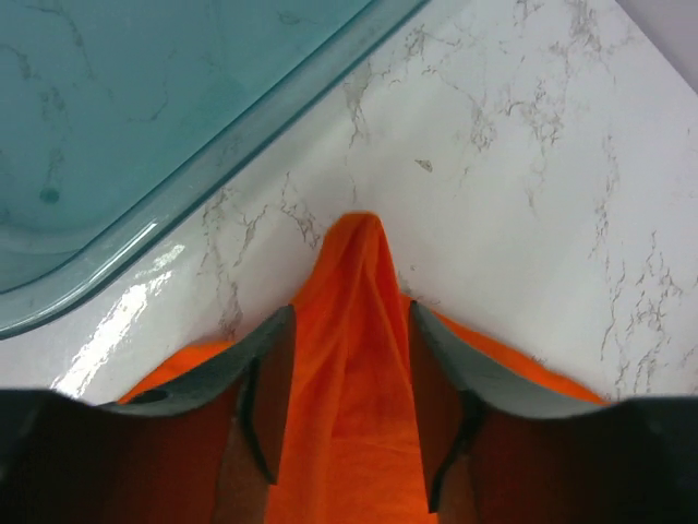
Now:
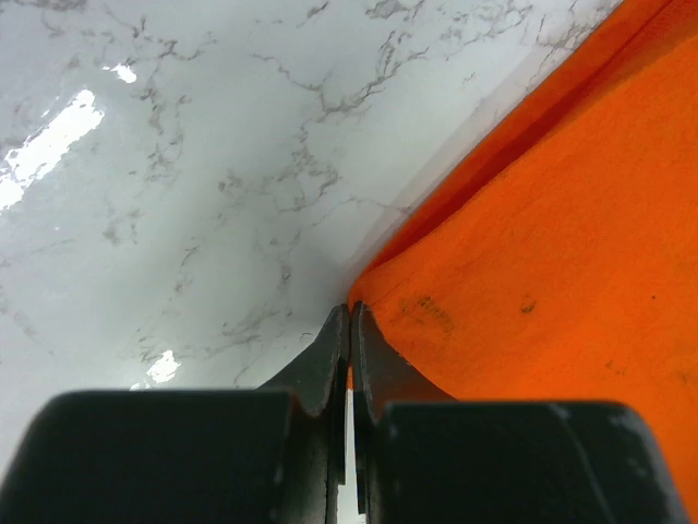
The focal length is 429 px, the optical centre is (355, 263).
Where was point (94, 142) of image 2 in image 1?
out of view
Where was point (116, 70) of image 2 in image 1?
out of view
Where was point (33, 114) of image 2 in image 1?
out of view
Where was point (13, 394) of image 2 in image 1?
out of view
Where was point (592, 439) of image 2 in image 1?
on the gripper
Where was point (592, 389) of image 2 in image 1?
out of view
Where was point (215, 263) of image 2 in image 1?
out of view
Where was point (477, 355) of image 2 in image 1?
out of view
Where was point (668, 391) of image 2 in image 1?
out of view
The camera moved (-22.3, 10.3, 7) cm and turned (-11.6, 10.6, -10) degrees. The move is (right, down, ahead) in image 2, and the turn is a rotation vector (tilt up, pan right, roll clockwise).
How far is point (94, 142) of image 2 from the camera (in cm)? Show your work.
Match in image 1: out of view, so can't triangulate
Depth ~ 10.9 cm
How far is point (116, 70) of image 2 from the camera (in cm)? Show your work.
Match in image 1: out of view, so can't triangulate
Depth ~ 10.6 cm
